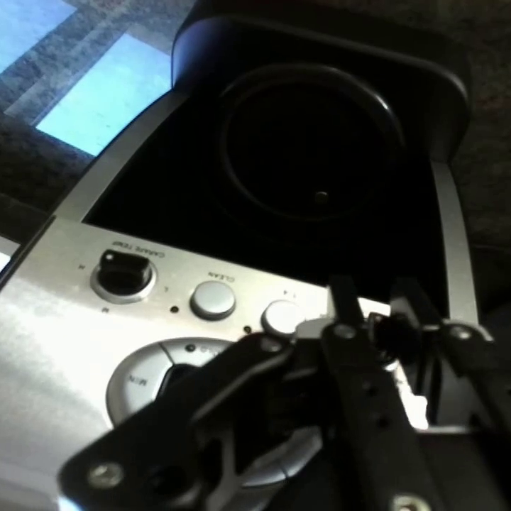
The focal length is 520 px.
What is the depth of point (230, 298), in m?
0.164
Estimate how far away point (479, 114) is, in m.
0.369
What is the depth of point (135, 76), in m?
0.408
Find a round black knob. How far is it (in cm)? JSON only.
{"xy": [125, 275], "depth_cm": 16.5}
